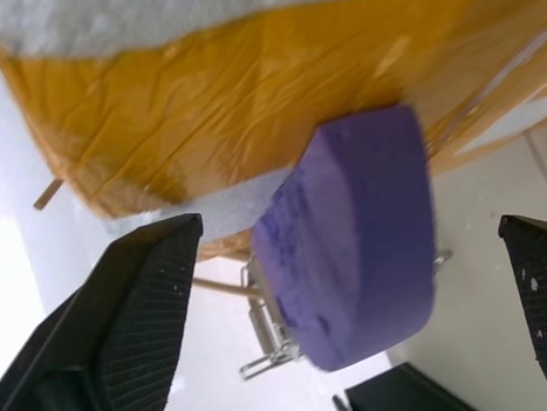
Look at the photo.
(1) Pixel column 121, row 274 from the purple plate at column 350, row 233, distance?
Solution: ~4.2 centimeters
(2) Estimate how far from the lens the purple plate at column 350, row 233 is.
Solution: ~9.0 centimeters
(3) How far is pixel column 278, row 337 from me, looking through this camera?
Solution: ~48.1 centimeters
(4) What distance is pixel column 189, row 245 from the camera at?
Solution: ~8.9 centimeters
